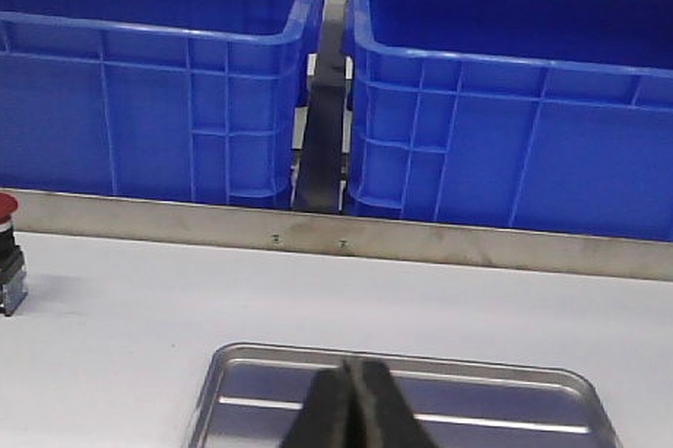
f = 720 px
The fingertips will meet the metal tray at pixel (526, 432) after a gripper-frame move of 10.2cm to the right, 18.7cm down and 24.8cm forward.
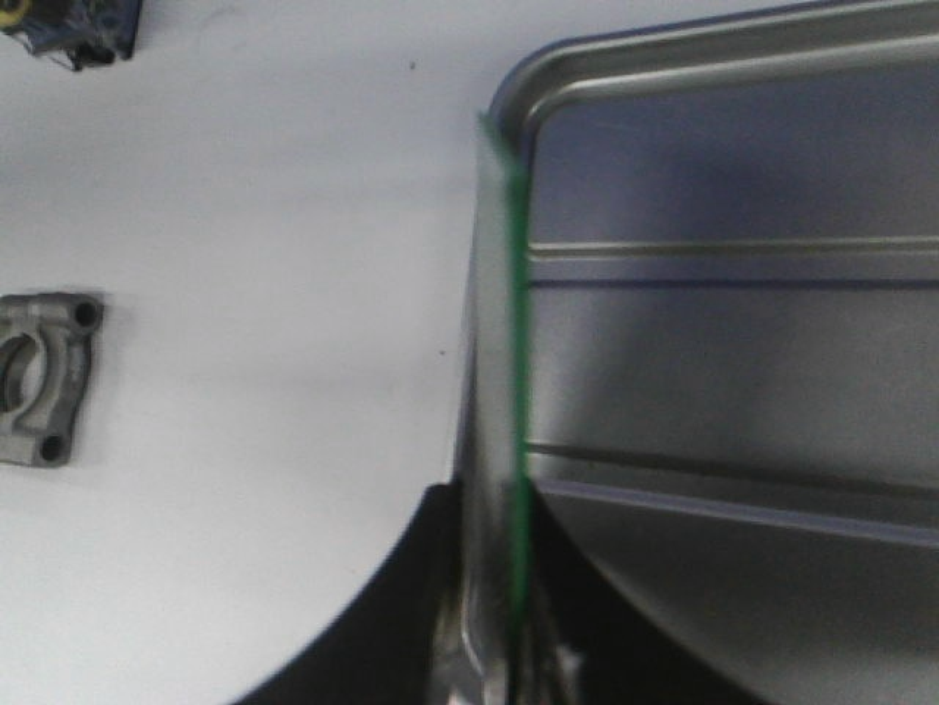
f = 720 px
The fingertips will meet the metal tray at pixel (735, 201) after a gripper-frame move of 5.3cm to the right, 4.4cm up and 5.5cm forward.
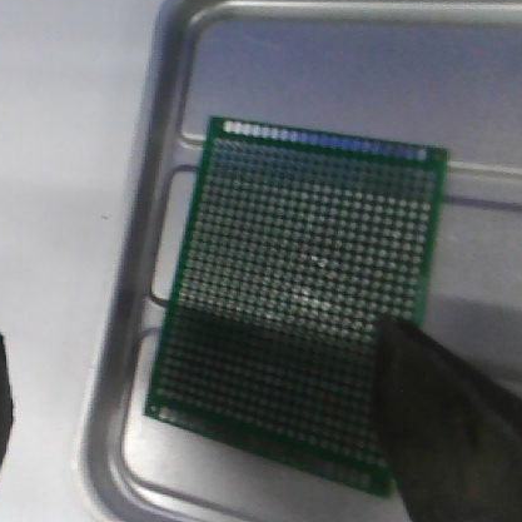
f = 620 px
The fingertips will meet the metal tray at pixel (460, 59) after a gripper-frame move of 6.6cm to the right, 5.1cm up and 6.0cm forward.
